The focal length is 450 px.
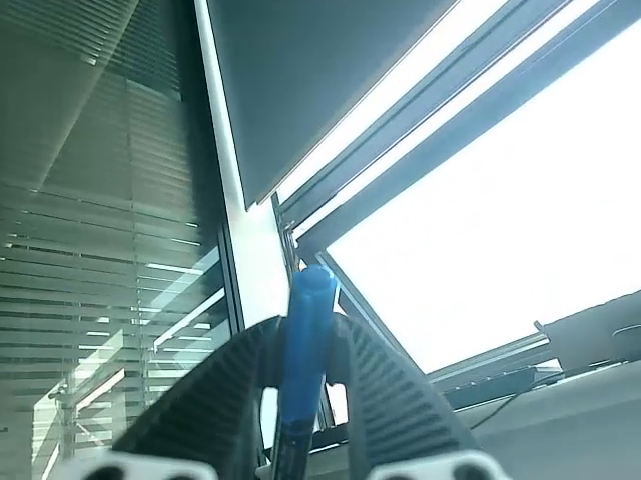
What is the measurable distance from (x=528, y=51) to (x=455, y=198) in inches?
11.43

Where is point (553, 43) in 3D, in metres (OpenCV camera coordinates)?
(0.369, -0.330, 0.758)

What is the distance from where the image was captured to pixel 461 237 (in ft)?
3.04

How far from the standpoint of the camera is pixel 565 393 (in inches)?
16.55

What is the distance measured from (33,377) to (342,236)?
0.67 m

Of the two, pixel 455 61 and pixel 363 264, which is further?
pixel 363 264

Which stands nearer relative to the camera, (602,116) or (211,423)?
(211,423)

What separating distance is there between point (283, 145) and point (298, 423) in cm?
88.7

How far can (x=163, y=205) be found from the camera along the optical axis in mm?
937

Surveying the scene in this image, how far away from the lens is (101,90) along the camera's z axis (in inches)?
38.88

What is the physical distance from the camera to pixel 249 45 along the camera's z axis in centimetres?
107.0

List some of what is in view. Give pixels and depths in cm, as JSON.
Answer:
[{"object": "blue pen", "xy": [305, 340], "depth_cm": 11.8}]

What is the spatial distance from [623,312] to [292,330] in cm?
39.9

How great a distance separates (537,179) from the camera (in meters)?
0.82

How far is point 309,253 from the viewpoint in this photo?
111.7cm

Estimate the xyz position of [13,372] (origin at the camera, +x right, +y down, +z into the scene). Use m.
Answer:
(-0.441, 0.183, 0.623)

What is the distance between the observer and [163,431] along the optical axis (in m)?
0.08

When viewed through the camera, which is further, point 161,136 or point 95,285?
point 161,136
